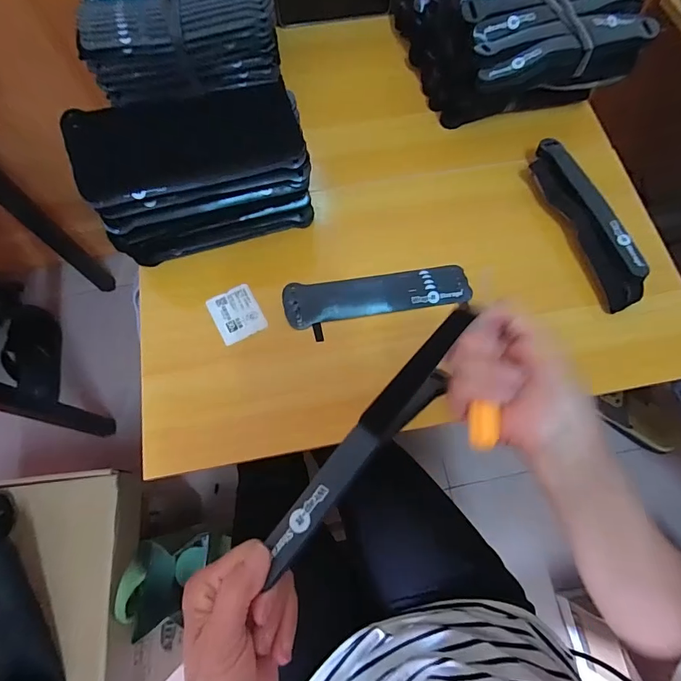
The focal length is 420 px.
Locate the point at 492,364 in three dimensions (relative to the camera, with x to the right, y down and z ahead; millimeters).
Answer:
(93, 15, 253)

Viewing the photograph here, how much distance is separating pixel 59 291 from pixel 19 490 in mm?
666

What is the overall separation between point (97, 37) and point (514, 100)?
47.7cm

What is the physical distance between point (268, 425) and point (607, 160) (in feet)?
1.69

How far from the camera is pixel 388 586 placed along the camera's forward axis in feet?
1.55

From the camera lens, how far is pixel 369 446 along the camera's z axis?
260mm

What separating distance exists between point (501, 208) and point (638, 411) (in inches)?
27.86

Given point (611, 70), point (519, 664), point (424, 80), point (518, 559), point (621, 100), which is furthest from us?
point (621, 100)

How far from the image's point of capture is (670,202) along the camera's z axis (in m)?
1.04

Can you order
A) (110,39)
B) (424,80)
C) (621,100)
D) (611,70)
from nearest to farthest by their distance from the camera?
(110,39) < (611,70) < (424,80) < (621,100)

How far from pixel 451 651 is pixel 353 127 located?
585 mm

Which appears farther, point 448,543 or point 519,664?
point 448,543

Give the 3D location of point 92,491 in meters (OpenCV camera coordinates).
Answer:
(-0.306, 0.187, 0.515)

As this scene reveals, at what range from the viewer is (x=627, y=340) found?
45.5cm

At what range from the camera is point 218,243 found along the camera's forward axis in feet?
1.53

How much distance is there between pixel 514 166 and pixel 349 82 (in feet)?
0.83

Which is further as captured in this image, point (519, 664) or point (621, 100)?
point (621, 100)

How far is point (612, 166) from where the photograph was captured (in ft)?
1.67

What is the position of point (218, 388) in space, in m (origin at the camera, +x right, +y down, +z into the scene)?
(-0.125, 0.049, 0.429)

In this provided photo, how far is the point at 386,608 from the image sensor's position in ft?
1.52

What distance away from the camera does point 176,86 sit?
0.49 meters

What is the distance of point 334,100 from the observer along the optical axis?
56.1 centimetres
